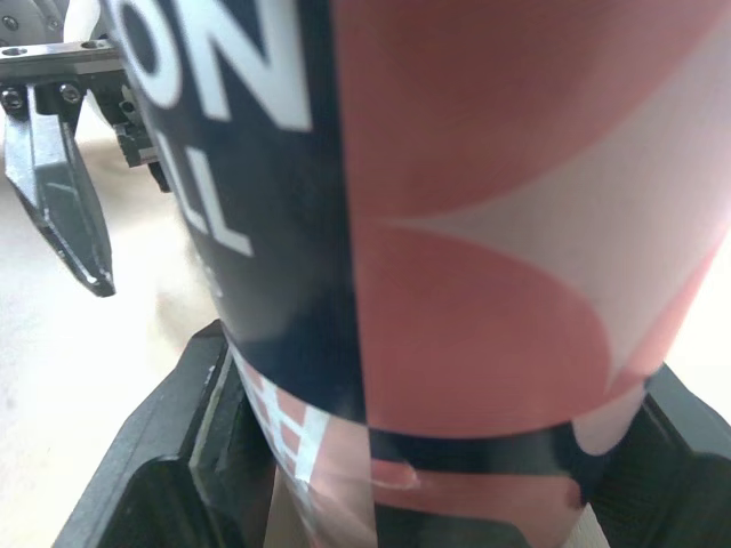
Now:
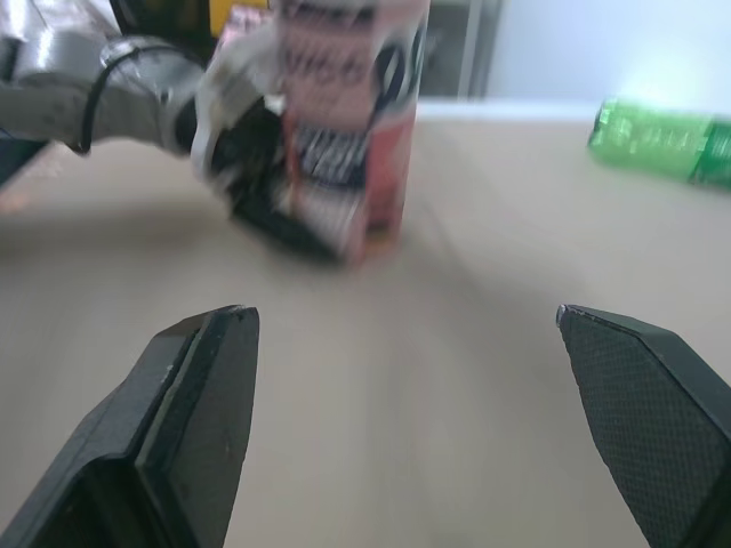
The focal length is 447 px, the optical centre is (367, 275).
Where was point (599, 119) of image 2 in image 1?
out of view
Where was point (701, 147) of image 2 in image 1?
out of view
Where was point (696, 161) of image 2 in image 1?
out of view
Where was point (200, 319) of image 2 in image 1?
on the gripper
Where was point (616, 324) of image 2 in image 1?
on the gripper
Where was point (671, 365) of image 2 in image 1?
on the gripper
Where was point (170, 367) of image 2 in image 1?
on the gripper
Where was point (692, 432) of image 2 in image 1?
on the gripper
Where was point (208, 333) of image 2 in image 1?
on the gripper
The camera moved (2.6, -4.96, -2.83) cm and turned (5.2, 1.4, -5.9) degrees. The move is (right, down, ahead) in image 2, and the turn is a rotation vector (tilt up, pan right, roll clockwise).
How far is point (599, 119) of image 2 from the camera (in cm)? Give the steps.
Match in image 1: out of view, so can't triangulate
Depth ≈ 46.7 cm
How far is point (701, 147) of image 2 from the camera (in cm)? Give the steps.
Match in image 1: out of view, so can't triangulate
Depth ≈ 41.3 cm
